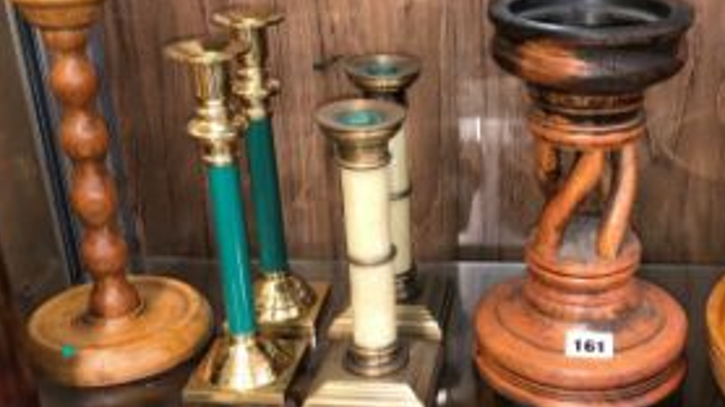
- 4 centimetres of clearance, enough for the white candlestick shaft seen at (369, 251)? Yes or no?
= yes
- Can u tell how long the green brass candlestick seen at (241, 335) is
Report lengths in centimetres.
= 25.1
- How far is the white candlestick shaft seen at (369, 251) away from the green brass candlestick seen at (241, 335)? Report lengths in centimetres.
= 12.3
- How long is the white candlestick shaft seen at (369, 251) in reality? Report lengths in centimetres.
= 11.8
